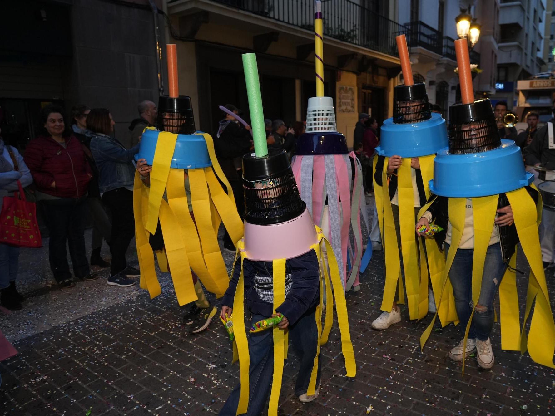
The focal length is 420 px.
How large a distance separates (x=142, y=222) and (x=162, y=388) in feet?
4.00

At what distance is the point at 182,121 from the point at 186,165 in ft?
0.99

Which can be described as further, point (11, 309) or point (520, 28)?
point (520, 28)

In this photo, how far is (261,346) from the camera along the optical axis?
2046mm

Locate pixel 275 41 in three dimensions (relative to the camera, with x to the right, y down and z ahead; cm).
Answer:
(-4, -399, 1009)

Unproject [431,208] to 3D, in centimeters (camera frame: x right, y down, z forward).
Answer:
(95, 0, 258)

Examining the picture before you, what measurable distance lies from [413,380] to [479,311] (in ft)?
1.95

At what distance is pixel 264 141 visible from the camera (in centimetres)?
184

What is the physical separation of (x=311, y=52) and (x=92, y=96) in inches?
238

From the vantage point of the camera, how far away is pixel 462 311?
8.59 feet

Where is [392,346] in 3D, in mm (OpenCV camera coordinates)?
(836, 1010, 3038)

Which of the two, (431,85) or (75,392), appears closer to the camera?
(75,392)

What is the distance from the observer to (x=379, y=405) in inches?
94.6

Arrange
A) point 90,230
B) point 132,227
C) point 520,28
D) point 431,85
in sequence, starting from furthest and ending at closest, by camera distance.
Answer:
point 520,28, point 431,85, point 90,230, point 132,227

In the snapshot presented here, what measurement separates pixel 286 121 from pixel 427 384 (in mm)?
9353

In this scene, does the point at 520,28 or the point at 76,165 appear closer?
the point at 76,165

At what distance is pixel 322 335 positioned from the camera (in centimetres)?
231

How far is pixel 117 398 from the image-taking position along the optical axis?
2584mm

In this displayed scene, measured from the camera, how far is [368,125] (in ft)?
29.8

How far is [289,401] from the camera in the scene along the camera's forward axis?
2464 millimetres

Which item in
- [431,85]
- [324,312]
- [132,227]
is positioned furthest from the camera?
[431,85]

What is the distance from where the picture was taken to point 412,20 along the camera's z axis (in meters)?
15.4

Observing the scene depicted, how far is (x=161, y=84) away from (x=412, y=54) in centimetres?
1051
